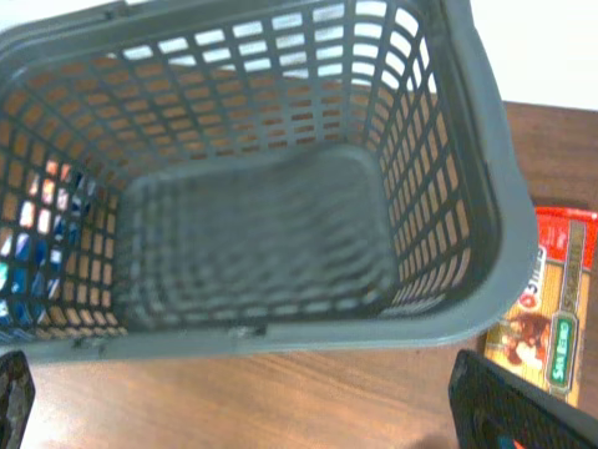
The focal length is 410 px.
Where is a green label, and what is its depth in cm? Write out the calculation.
Location: (564, 331)
Edges: (558, 387), (566, 317)
Span in the image = √((566 - 558)² + (387 - 317)²) = 70 px
Real span ≈ 7.0 cm
Depth = focal length × real span / span in the image = 410 × 7.0 / 70 = 41.0 cm
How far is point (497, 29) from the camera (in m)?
0.442
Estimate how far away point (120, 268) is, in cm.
54.2
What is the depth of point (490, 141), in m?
0.243
